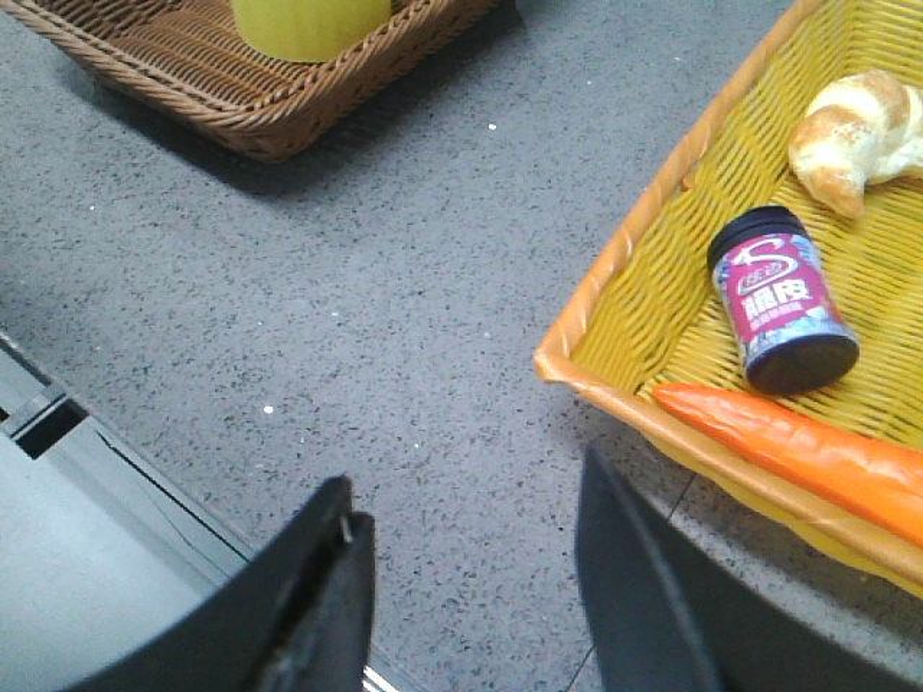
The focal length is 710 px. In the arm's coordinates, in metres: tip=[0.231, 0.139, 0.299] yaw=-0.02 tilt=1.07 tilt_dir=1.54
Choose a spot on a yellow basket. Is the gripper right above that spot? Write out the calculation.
Yellow basket: pixel (620, 310)
Spot straight below the gripper: below the image
Offset right in the image: about 0.070 m
Offset up in the image: about 0.156 m
Image right, in the arm's axes = (cos(yaw), sin(yaw)) = (cos(-0.02), sin(-0.02)) = (1.000, -0.020)
Image up, in the arm's axes = (-sin(yaw), cos(yaw)) = (0.020, 1.000)
Move = offset right * image right + offset up * image up = 0.070 * (1.000, -0.020) + 0.156 * (0.020, 1.000) = (0.073, 0.155) m
New position = tip + move = (0.231, 0.139) + (0.073, 0.155) = (0.304, 0.294) m
Length of the move = sqrt(0.073^2 + 0.155^2) = 0.171 m
Lined up (within 0.02 m)? 0.171 >= 0.02, so no
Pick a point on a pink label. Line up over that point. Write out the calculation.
Pink label: pixel (780, 302)
Spot straight below the gripper: below the image
Offset right in the image: about 0.139 m
Offset up in the image: about 0.160 m
Image right, in the arm's axes = (cos(yaw), sin(yaw)) = (cos(-0.02), sin(-0.02)) = (1.000, -0.020)
Image up, in the arm's axes = (-sin(yaw), cos(yaw)) = (0.020, 1.000)
Move = offset right * image right + offset up * image up = 0.139 * (1.000, -0.020) + 0.160 * (0.020, 1.000) = (0.142, 0.157) m
New position = tip + move = (0.231, 0.139) + (0.142, 0.157) = (0.373, 0.296) m
Length of the move = sqrt(0.142^2 + 0.157^2) = 0.212 m
Already lined up (within 0.02 m)? 0.212 >= 0.02, so no
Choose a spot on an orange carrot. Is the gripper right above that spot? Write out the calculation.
Orange carrot: pixel (792, 451)
Spot straight below the gripper: below the image
Offset right in the image: about 0.132 m
Offset up in the image: about 0.098 m
Image right, in the arm's axes = (cos(yaw), sin(yaw)) = (cos(-0.02), sin(-0.02)) = (1.000, -0.020)
Image up, in the arm's axes = (-sin(yaw), cos(yaw)) = (0.020, 1.000)
Move = offset right * image right + offset up * image up = 0.132 * (1.000, -0.020) + 0.098 * (0.020, 1.000) = (0.134, 0.095) m
New position = tip + move = (0.231, 0.139) + (0.134, 0.095) = (0.365, 0.234) m
Length of the move = sqrt(0.134^2 + 0.095^2) = 0.164 m
Lined up (within 0.02 m)? 0.164 >= 0.02, so no
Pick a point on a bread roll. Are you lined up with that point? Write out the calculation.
Bread roll: pixel (860, 133)
Spot straight below the gripper: below the image
Offset right in the image: about 0.215 m
Offset up in the image: about 0.276 m
Image right, in the arm's axes = (cos(yaw), sin(yaw)) = (cos(-0.02), sin(-0.02)) = (1.000, -0.020)
Image up, in the arm's axes = (-sin(yaw), cos(yaw)) = (0.020, 1.000)
Move = offset right * image right + offset up * image up = 0.215 * (1.000, -0.020) + 0.276 * (0.020, 1.000) = (0.221, 0.272) m
New position = tip + move = (0.231, 0.139) + (0.221, 0.272) = (0.452, 0.411) m
Length of the move = sqrt(0.221^2 + 0.272^2) = 0.350 m
Lined up (within 0.02 m)? 0.350 >= 0.02, so no
